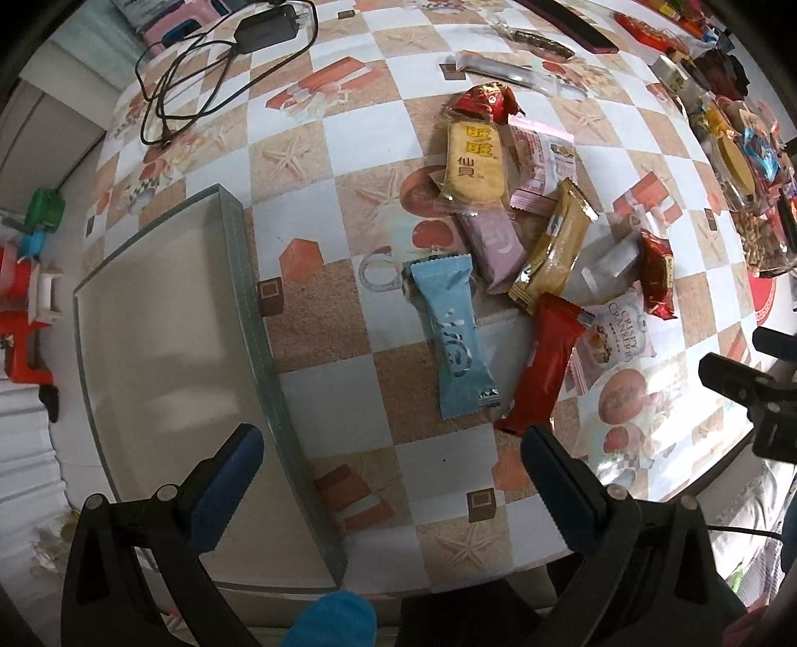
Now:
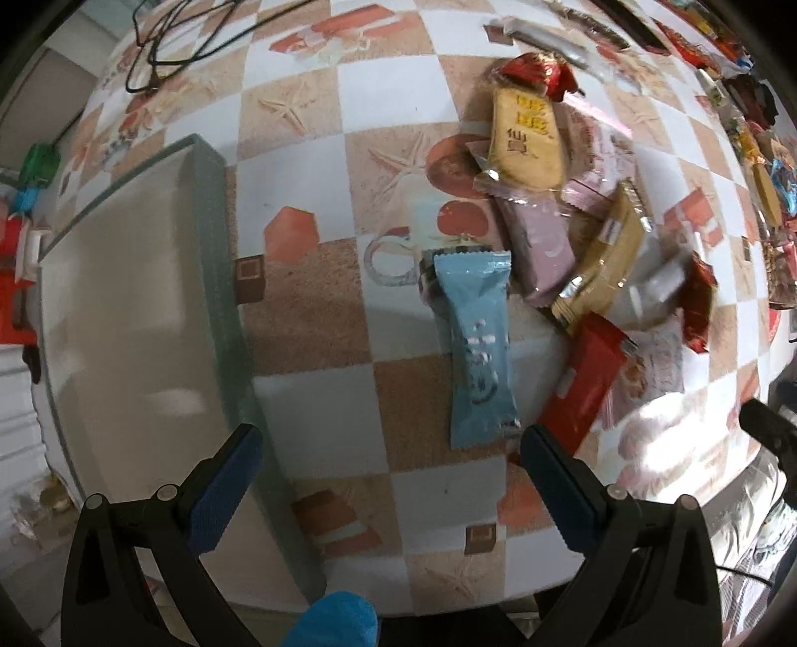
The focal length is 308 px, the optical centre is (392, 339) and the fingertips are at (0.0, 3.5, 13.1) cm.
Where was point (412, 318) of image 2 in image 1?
[400, 315]
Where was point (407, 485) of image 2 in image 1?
[409, 455]
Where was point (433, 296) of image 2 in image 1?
[413, 296]
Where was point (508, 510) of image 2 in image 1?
[502, 475]
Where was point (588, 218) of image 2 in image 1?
[536, 217]
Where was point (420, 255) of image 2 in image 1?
[401, 266]
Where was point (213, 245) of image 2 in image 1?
[242, 272]
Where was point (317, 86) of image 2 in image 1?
[308, 138]
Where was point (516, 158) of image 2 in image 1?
[465, 180]
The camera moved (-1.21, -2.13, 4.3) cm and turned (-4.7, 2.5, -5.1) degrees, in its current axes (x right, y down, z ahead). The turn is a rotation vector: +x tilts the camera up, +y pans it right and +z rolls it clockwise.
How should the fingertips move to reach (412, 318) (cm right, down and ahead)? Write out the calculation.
Same point in image 1: (400, 315)
Lens distortion: small
Without the rotation = (400, 315) rotated by (4.7, -2.5, 5.1) degrees = (390, 290)
Parallax in y = 290 - 318 = -28 px
Pixels from centre = 290 - 339 = -49 px
Depth = (focal length × move down - pixels from centre × move ahead) / parallax = (308 × (-2.13) - (-49) × 4.3) / (-28) = (-656.04 - (-210.7)) / (-28) = -445.34 / (-28) = 15.9 cm
Right of the camera = (x - centre x) × depth / focal length = (412 - 392) × 15.9 / 308 = 1.0 cm
Down from the camera = (y - centre y) × depth / focal length = (318 - 339) × 15.9 / 308 = -1.1 cm
From the fingertips = (right, down, depth) - fingertips = (1.0, -1.1, 15.9) - (0.0, 3.5, 13.1) = (1.0, -4.6, 2.8) cm
If I closed now, would that point be between the fingertips? no
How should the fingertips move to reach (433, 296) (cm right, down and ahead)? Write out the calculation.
Same point in image 1: (413, 296)
Lens distortion: small
Without the rotation = (413, 296) rotated by (4.7, -2.5, 5.1) degrees = (405, 272)
Parallax in x = 405 - 433 = -28 px
Pixels from centre = 405 - 392 = 13 px
Depth = (focal length × move right - pixels from centre × move ahead) / parallax = (308 × (-1.21) - 13 × 4.3) / (-28) = (-372.68 - 55.9) / (-28) = -428.58 / (-28) = 15.3 cm
Right of the camera = (x - centre x) × depth / focal length = (433 - 392) × 15.3 / 308 = 2.0 cm
Down from the camera = (y - centre y) × depth / focal length = (296 - 339) × 15.3 / 308 = -2.1 cm
From the fingertips = (right, down, depth) - fingertips = (2.0, -2.1, 15.3) - (0.0, 3.5, 13.1) = (2.0, -5.6, 2.2) cm
If I closed now, would that point be between the fingertips? no
